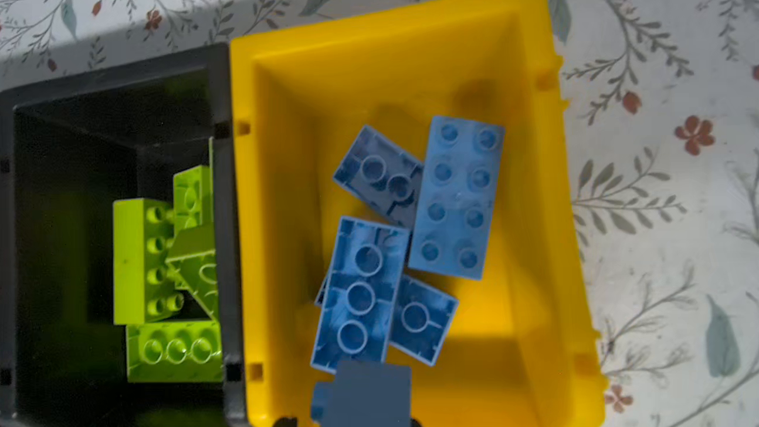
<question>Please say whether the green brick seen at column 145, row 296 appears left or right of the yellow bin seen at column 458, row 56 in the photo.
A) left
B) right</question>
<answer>A</answer>
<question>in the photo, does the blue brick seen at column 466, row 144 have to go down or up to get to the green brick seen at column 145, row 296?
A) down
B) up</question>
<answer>A</answer>
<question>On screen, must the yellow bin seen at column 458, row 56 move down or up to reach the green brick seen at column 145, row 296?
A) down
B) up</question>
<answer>A</answer>
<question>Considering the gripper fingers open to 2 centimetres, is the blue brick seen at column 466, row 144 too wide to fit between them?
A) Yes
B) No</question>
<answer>A</answer>
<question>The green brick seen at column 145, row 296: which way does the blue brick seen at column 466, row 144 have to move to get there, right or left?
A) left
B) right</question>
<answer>A</answer>
